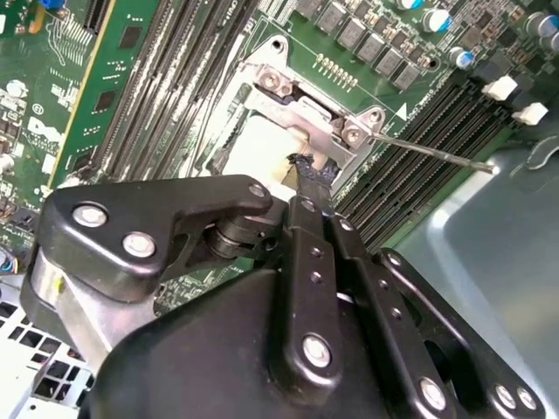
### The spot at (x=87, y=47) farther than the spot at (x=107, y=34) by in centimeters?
3.0

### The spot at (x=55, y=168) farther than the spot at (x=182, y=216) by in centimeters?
6.2

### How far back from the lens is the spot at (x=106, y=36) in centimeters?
12.1

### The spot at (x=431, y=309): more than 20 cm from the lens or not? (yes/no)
no

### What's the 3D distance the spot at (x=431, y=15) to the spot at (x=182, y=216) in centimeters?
12.6

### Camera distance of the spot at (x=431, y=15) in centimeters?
13.6

